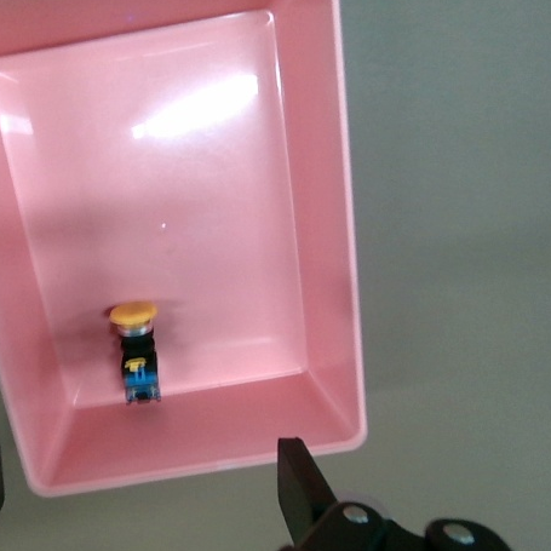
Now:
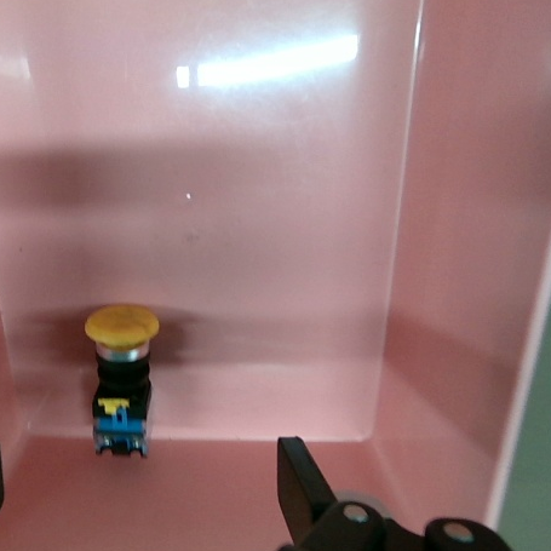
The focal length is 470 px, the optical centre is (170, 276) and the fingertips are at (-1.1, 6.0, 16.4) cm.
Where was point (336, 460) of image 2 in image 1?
[287, 389]
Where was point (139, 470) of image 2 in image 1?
[157, 411]
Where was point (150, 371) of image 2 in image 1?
[155, 344]
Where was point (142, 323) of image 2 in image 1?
[146, 308]
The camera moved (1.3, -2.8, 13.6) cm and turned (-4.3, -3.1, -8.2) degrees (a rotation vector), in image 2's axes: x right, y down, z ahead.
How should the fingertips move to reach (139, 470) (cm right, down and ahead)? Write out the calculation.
In image 1: (157, 411)
Lens distortion: small
Corrected for the turn = (157, 411) rotated by (4.3, 3.1, 8.2) degrees = (166, 372)
Disparity in y = 372 - 470 = -98 px
Pixels from centre = 372 - 276 = 96 px
Depth = (focal length × move down - pixels from centre × move ahead) / disparity = (470 × (-2.8) - 96 × 13.6) / (-98) = (-1316 - 1305.6) / (-98) = -2621.6 / (-98) = 26.8 cm
Right of the camera = (x - centre x) × depth / focal length = (139 - 170) × 26.8 / 470 = -1.8 cm
Down from the camera = (y - centre y) × depth / focal length = (470 - 276) × 26.8 / 470 = 11.1 cm
Offset = (right, down, depth) - fingertips = (-1.8, 11.1, 26.8) - (-1.1, 6.0, 16.4) = (-0.7, 5.1, 10.4) cm
Would the fingertips close on that exact spot? no
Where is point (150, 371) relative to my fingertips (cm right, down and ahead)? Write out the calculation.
In image 1: (155, 344)
Lens distortion: small
Corrected for the turn = (155, 344) rotated by (4.3, 3.1, 8.2) degrees = (173, 307)
Disparity in y = 307 - 371 = -64 px
Pixels from centre = 307 - 276 = 31 px
Depth = (focal length × move down - pixels from centre × move ahead) / disparity = (470 × (-2.8) - 31 × 13.6) / (-64) = (-1316 - 421.6) / (-64) = -1737.6 / (-64) = 27.1 cm
Right of the camera = (x - centre x) × depth / focal length = (150 - 170) × 27.1 / 470 = -1.2 cm
Down from the camera = (y - centre y) × depth / focal length = (371 - 276) × 27.1 / 470 = 5.5 cm
Offset = (right, down, depth) - fingertips = (-1.2, 5.5, 27.1) - (-1.1, 6.0, 16.4) = (-0.1, -0.5, 10.7) cm
Would the fingertips close on that exact spot? no
